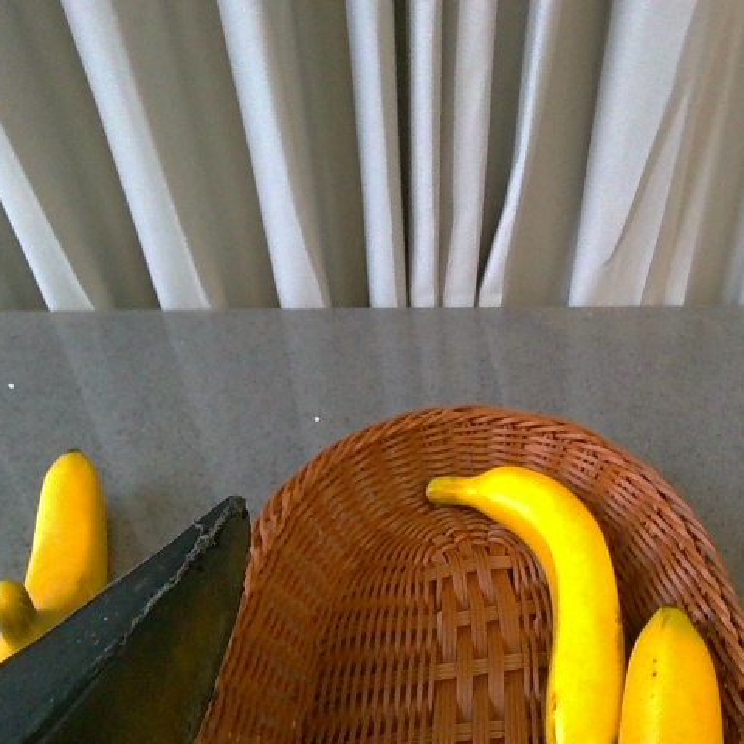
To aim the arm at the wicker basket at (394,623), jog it 0.040 meters left and 0.202 meters down.
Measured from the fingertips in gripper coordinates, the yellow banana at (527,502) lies 0.032 meters right, 0.162 meters down and 0.187 meters forward.
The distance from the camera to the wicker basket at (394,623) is 0.322 meters.
